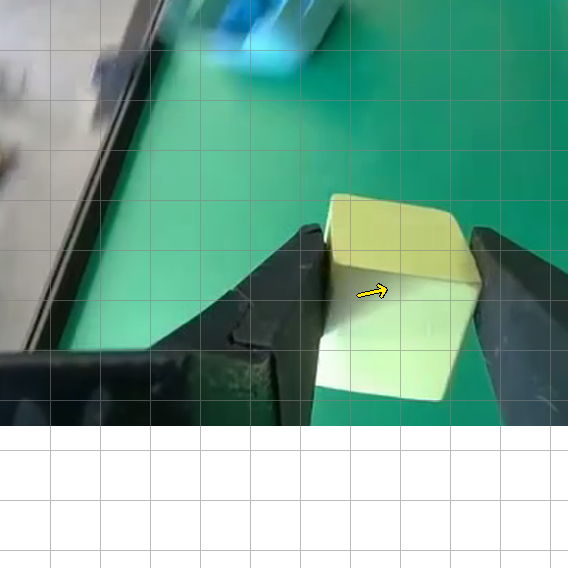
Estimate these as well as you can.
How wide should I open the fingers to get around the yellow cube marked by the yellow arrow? 3cm.
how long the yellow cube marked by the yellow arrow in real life 4cm.
